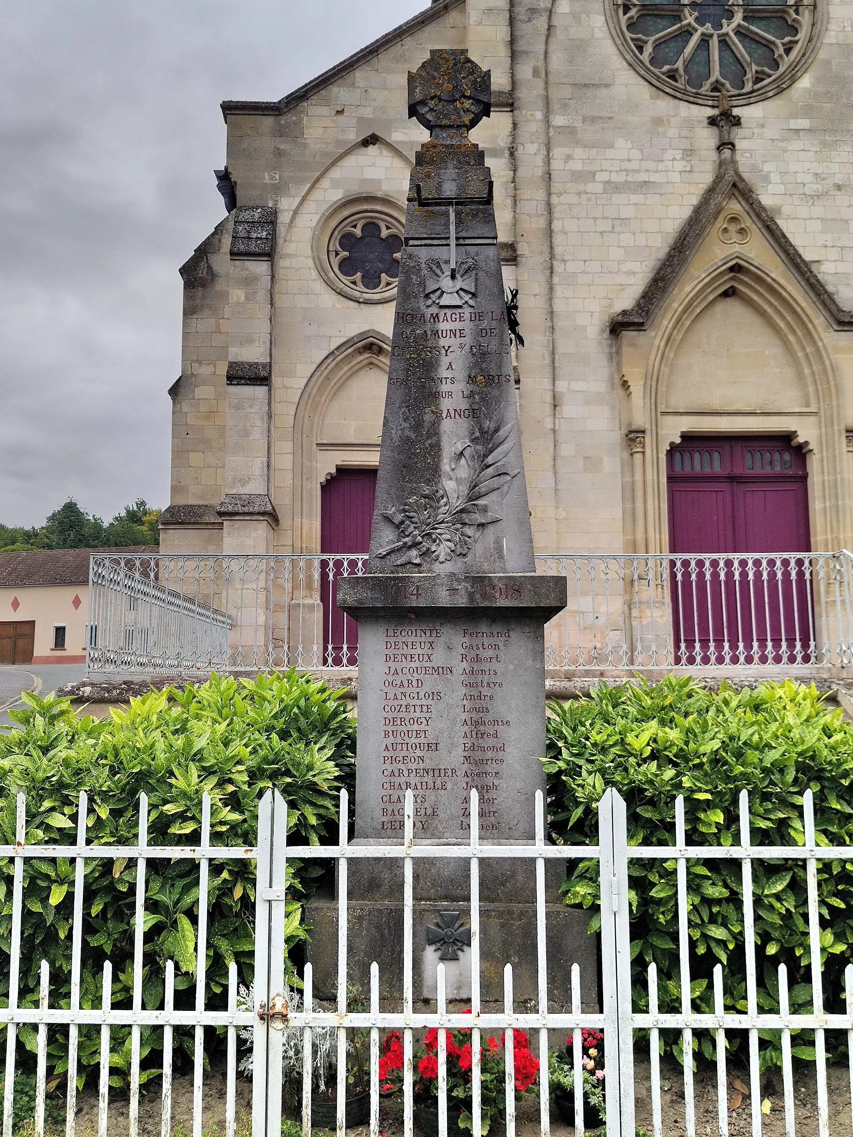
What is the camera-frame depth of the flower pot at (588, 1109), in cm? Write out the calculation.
Edges: (554, 1101), (602, 1123)
Actual size parallel to the image plane ≈ 22.0 cm
Size in the image = √((602 − 554)² + (1123 − 1101)²) = 53 px
Focal length ≈ 960 px
Distance from the camera = focal length × actual size / size in the image = 960 × 22.0 / 53 = 398.5 cm
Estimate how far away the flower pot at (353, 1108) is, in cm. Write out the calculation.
Edges: (311, 1116), (370, 1107)
Actual size parallel to the image plane ≈ 24.0 cm
Size in the image = √((370 − 311)² + (1116 − 1107)²) = 60 px
Distance from the camera = focal length × actual size / size in the image = 960 × 24.0 / 60 = 384.0 cm
